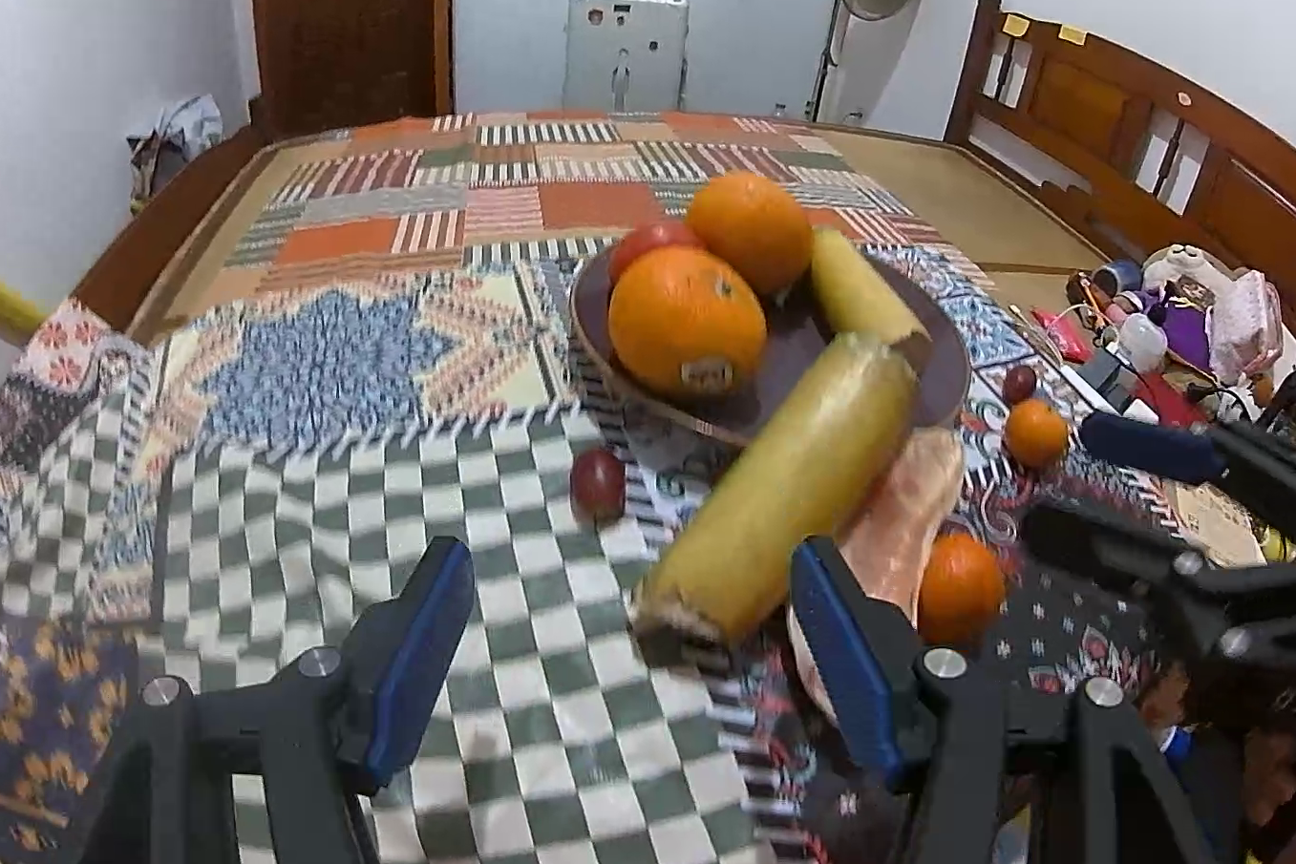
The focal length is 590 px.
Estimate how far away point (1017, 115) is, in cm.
122.7
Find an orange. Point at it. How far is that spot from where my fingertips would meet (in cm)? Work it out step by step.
Where the fingertips would meet: pixel (634, 549), depth ≈ 13.1 cm
Orange: pixel (683, 320), depth ≈ 20.4 cm
Forward = object depth − fingertip depth = 20.4 − 13.1 = 7.3 cm
Right of the fingertips ≈ 1.7 cm
Down from the fingertips ≈ -6.1 cm
Total distance = √(forward² + right² + down²) = √(7.3² + 1.7² + (-6.1)²) = 9.7 cm
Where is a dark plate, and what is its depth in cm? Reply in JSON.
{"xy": [800, 333], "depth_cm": 28.6}
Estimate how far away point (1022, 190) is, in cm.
126.3
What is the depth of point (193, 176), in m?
0.729
